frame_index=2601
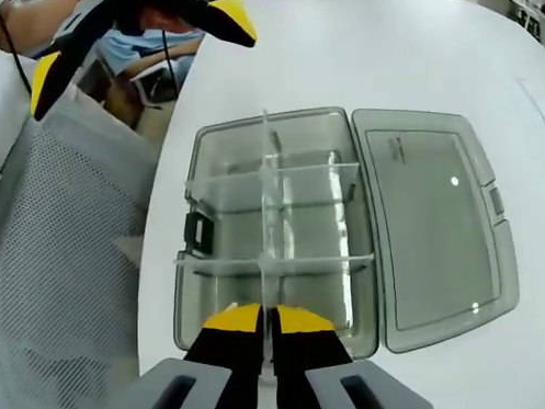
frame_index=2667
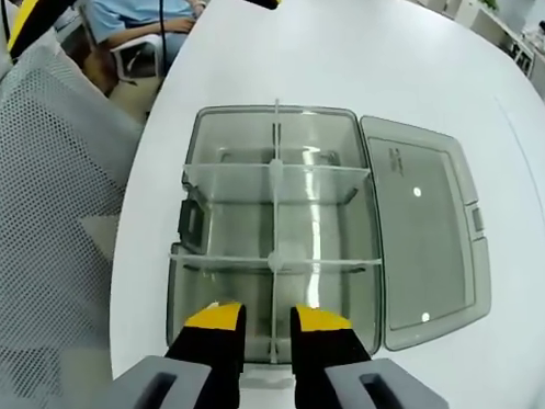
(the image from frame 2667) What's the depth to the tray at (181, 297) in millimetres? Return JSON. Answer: {"estimate_mm": 119}
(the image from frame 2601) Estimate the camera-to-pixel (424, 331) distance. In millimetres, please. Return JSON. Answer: {"estimate_mm": 99}
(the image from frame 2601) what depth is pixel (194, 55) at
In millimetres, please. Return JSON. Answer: {"estimate_mm": 809}
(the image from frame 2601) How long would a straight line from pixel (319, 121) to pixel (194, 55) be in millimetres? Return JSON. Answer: {"estimate_mm": 945}
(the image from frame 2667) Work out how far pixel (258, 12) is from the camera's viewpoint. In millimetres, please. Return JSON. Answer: {"estimate_mm": 309}
